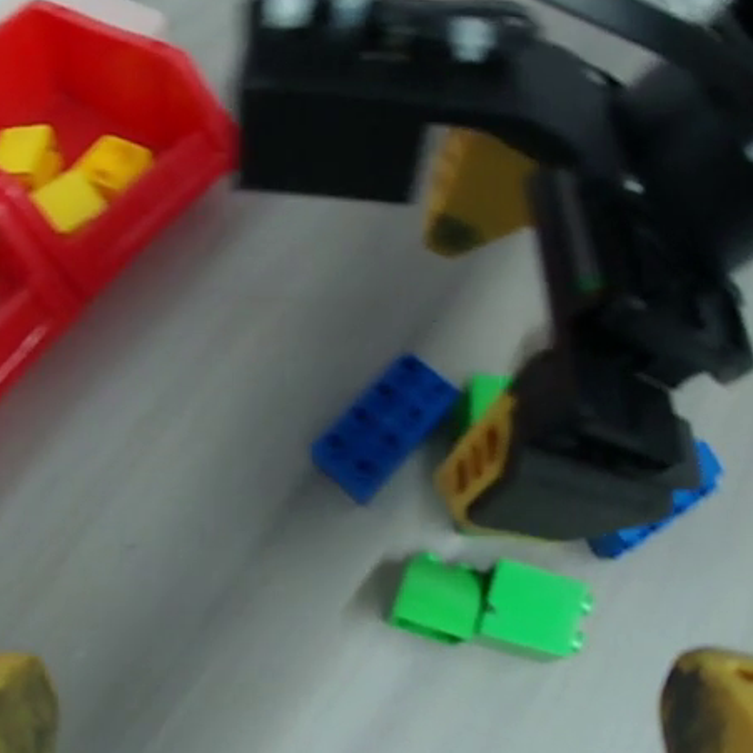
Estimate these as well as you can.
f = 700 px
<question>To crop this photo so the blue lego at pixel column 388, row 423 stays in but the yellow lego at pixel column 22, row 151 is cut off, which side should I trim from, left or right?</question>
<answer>Left.</answer>
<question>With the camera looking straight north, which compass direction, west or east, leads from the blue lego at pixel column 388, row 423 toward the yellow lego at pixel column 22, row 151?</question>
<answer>West.</answer>
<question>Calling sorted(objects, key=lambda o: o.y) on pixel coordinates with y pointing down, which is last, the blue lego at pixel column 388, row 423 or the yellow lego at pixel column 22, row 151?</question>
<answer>The blue lego.</answer>
